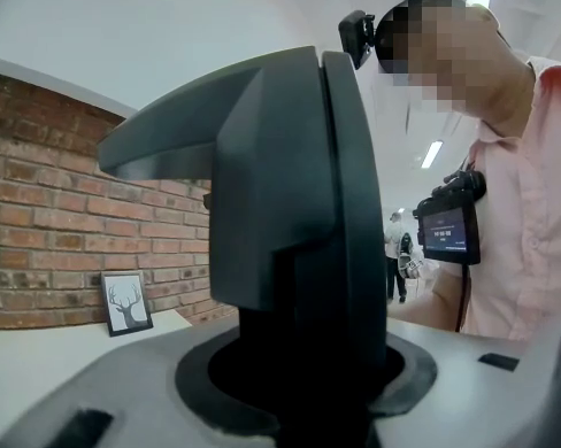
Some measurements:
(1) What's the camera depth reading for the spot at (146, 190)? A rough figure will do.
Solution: 22 in
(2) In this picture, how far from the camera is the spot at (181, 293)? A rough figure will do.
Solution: 27 in
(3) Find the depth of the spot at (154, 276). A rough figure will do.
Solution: 23 in
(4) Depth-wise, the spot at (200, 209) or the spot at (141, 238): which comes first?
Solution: the spot at (141, 238)
